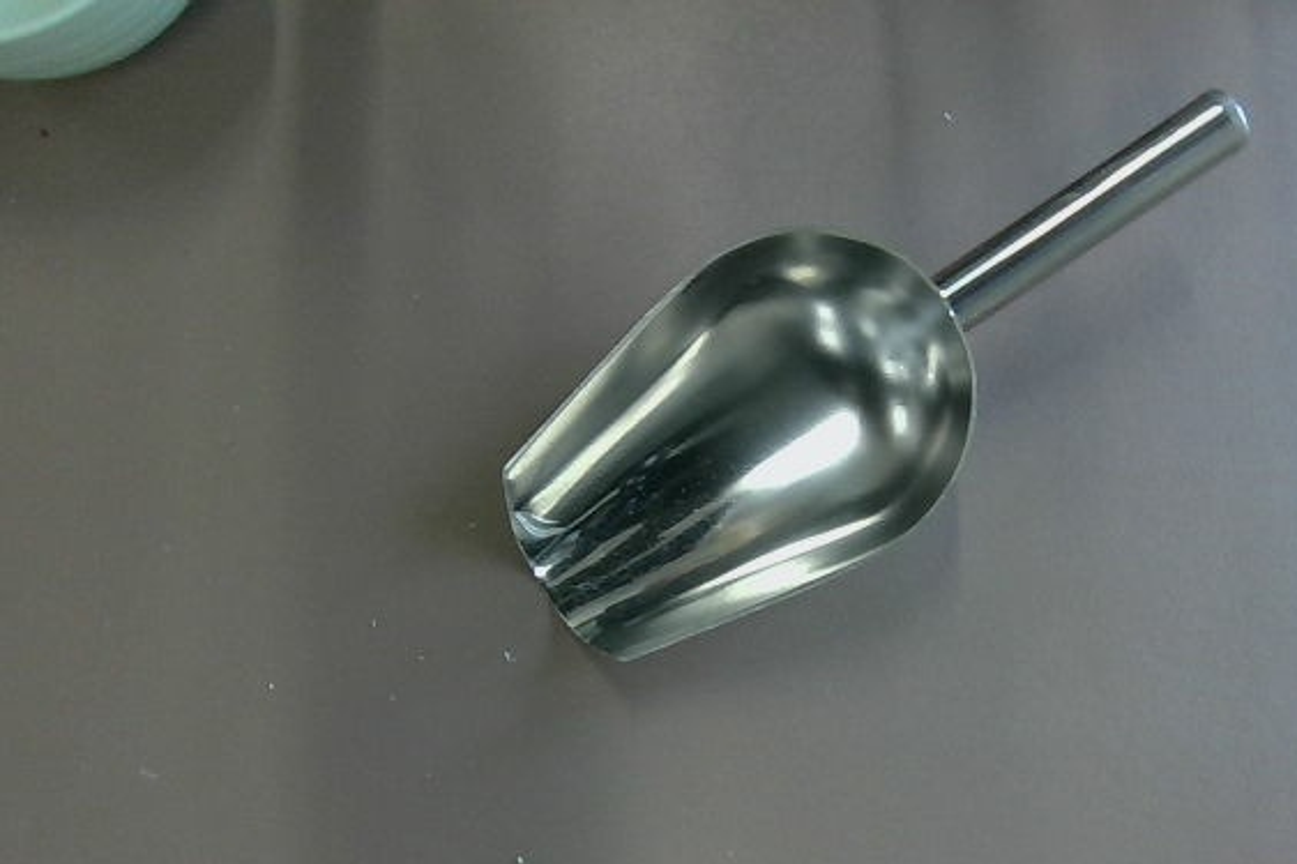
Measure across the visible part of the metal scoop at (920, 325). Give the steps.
True span ≈ 24.2 cm
Endpoints: (532, 573), (1245, 119)
Span in the image = √((1245 - 532)² + (573 - 119)²) = 845 px
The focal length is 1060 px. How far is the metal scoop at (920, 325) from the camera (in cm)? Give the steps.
Depth = focal length × true span / span in the image = 1060 × 24.2 / 845 = 30.4 cm
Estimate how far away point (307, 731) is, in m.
0.337
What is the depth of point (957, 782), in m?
0.333
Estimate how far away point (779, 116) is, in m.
0.351
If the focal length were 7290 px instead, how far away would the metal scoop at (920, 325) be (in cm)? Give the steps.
Depth = focal length × true span / span in the image = 7290 × 24.2 / 845 = 208.8 cm
